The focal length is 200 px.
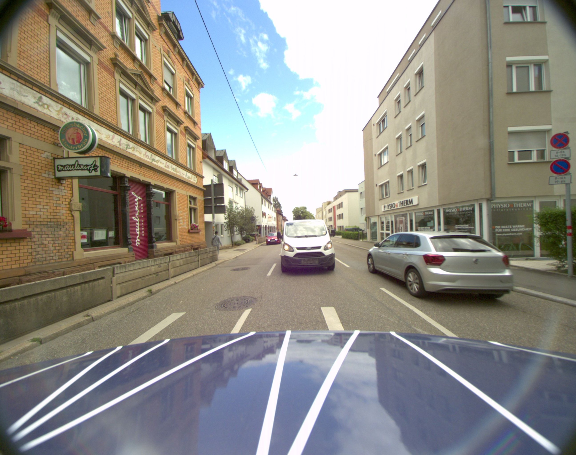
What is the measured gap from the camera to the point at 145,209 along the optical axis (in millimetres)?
8449

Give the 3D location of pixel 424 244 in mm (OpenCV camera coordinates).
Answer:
(2868, 323, 4297)

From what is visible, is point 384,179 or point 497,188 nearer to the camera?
point 497,188

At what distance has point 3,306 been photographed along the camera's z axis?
297 cm

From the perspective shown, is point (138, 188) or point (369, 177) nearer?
point (138, 188)

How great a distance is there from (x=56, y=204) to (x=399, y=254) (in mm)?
8927

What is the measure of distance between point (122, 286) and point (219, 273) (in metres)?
4.04

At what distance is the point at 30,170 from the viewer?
466cm

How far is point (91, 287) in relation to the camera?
4.23m

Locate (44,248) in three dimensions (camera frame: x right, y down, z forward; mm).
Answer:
(-5915, 460, 4888)

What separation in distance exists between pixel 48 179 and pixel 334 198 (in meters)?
66.3

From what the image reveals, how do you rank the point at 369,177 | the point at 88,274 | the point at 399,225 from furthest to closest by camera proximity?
1. the point at 369,177
2. the point at 399,225
3. the point at 88,274

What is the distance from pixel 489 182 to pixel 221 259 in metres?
13.7

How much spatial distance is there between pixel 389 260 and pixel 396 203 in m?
11.0

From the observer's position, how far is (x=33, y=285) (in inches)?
180

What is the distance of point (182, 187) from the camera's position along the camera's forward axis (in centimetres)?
1107

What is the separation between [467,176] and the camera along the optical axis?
8.77 metres

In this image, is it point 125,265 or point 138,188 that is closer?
point 125,265

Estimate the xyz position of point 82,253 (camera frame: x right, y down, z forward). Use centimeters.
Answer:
(-612, 71, 598)

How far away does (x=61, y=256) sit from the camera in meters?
5.21

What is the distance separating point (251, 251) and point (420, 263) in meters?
14.7

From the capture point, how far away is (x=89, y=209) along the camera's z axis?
7.28 metres

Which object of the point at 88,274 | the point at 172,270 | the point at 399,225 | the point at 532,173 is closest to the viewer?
the point at 88,274
